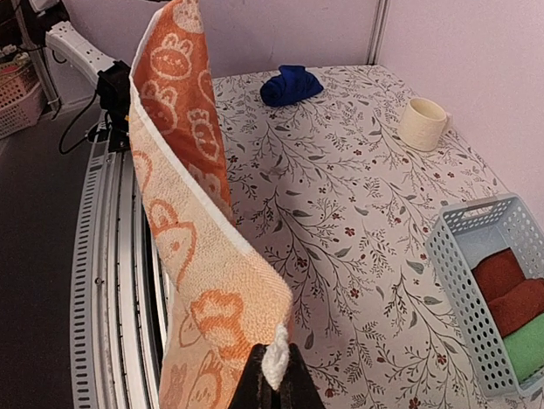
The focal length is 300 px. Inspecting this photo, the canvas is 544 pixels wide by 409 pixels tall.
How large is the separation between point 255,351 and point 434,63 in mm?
846

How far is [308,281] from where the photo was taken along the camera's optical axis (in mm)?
407

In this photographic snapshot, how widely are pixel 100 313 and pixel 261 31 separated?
31.50 inches

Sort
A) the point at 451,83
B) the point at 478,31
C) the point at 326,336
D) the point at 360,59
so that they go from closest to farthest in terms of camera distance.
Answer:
the point at 326,336
the point at 478,31
the point at 451,83
the point at 360,59

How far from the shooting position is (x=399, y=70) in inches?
31.94

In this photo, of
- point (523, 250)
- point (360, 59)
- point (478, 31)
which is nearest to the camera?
point (523, 250)

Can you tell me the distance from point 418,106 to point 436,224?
32.9 centimetres

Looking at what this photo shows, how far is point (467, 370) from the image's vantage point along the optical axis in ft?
1.023

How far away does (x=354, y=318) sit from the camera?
37.2 centimetres

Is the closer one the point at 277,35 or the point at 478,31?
the point at 478,31

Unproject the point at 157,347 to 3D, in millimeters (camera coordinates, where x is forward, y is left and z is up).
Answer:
(341, 150, -188)

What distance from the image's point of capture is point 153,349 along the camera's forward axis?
33.9cm

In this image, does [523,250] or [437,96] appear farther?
[437,96]

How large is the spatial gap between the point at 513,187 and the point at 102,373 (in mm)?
838

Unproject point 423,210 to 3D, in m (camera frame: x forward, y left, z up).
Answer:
(0.493, -0.276, -0.010)

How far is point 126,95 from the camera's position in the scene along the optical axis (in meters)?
0.526

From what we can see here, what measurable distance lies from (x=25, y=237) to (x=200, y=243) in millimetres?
518

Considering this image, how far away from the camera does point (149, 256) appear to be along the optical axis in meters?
0.427

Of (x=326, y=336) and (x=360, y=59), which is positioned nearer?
(x=326, y=336)

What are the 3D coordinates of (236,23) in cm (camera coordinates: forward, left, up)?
(72.4, 10.0, 50.7)

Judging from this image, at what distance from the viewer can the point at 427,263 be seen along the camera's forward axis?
42.5 centimetres

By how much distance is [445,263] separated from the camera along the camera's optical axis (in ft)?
1.251

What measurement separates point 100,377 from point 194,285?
30.6 centimetres
